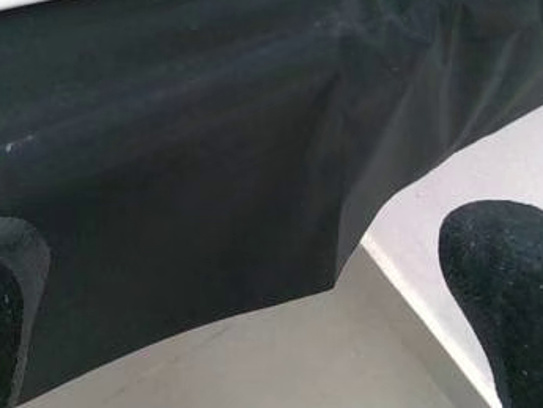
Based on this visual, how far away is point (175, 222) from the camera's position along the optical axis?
0.776 feet

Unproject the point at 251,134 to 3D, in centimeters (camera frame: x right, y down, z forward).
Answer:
(-0.8, -2.5, 23.0)

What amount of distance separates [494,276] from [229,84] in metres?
0.141

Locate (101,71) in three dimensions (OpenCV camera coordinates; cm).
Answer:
(-5.5, -4.3, 20.1)

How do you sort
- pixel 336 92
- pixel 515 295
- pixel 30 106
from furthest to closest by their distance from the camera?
pixel 336 92 → pixel 30 106 → pixel 515 295

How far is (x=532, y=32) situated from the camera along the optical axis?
30.5cm

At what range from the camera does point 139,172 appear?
20.9cm

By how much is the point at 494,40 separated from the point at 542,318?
23.2cm

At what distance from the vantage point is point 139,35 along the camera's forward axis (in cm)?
21.2

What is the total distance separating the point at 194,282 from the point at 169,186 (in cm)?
5.9

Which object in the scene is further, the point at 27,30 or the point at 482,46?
the point at 482,46

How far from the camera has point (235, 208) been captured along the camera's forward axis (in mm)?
251

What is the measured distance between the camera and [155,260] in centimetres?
24.4

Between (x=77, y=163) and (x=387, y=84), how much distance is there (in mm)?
128

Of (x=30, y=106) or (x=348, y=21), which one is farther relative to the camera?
(x=348, y=21)

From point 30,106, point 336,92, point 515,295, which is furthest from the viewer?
point 336,92

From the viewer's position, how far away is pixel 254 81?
222 millimetres

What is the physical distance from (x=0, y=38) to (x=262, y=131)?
9.4cm

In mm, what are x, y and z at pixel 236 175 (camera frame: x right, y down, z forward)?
(-13, -11, 239)

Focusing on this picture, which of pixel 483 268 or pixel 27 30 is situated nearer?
pixel 483 268

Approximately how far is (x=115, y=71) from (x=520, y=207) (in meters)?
0.141

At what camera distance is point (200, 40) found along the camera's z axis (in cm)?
21.9

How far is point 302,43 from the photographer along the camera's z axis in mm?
235
